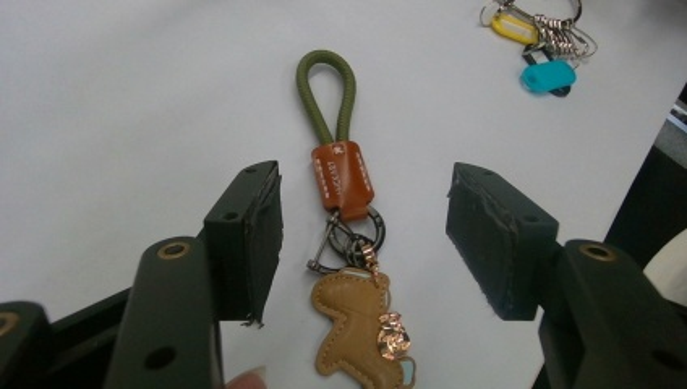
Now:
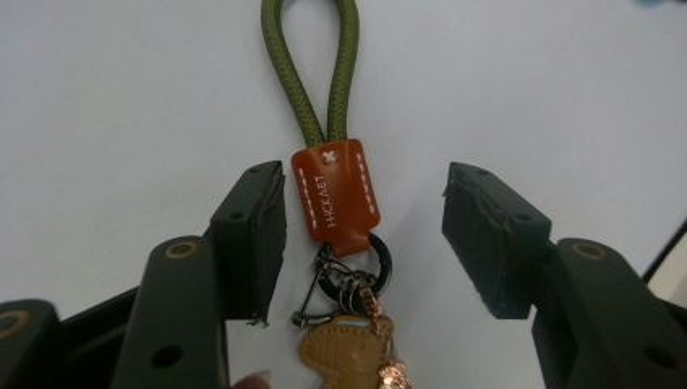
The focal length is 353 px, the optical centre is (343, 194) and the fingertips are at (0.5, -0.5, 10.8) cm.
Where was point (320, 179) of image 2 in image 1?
[331, 163]
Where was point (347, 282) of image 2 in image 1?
[351, 241]
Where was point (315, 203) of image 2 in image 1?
[327, 180]
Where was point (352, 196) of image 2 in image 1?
[354, 176]
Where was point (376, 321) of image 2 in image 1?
[376, 274]
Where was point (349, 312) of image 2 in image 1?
[353, 264]
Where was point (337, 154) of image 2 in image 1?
[344, 149]
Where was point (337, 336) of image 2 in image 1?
[343, 282]
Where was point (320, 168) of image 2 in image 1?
[332, 157]
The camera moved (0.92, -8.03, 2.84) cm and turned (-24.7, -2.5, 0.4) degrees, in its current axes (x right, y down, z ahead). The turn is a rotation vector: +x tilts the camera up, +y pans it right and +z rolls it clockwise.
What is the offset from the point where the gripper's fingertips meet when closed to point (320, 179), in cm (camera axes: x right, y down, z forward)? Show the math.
Same point in image 1: (331, 163)
Lens distortion: small
With the camera's turn undone = (331, 163) rotated by (24.7, 2.5, -0.4) degrees = (345, -7)
Parallax in y = -7 - 179 = -186 px
Pixels from centre = -7 - 194 = -201 px
Depth = (focal length * move down - pixels from centre * move ahead) / parallax = (353 * (-8.03) - (-201) * 2.84) / (-186) = (-2834.59 - (-570.84)) / (-186) = -2263.75 / (-186) = 12.2 cm
Right of the camera = (x - centre x) * depth / focal length = (320 - 343) * 12.2 / 353 = -0.8 cm
Down from the camera = (y - centre y) * depth / focal length = (179 - 194) * 12.2 / 353 = -0.5 cm
From the fingertips = (right, down, depth) - fingertips = (-0.8, -0.5, 12.2) - (0.5, -0.5, 10.8) = (-1.3, 0.0, 1.4) cm
If I closed now, would that point be between the fingertips? maybe
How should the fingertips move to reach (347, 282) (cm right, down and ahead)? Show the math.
Same point in image 1: (351, 241)
Lens distortion: small
With the camera's turn undone = (351, 241) rotated by (24.7, 2.5, -0.4) degrees = (367, 85)
Parallax in y = 85 - 282 = -197 px
Pixels from centre = 85 - 194 = -109 px
Depth = (focal length * move down - pixels from centre * move ahead) / parallax = (353 * (-8.03) - (-109) * 2.84) / (-197) = (-2834.59 - (-309.56)) / (-197) = -2525.03 / (-197) = 12.8 cm
Right of the camera = (x - centre x) * depth / focal length = (347 - 343) * 12.8 / 353 = 0.1 cm
Down from the camera = (y - centre y) * depth / focal length = (282 - 194) * 12.8 / 353 = 3.2 cm
From the fingertips = (right, down, depth) - fingertips = (0.1, 3.2, 12.8) - (0.5, -0.5, 10.8) = (-0.4, 3.7, 2.0) cm
If I closed now, would that point be between the fingertips? no
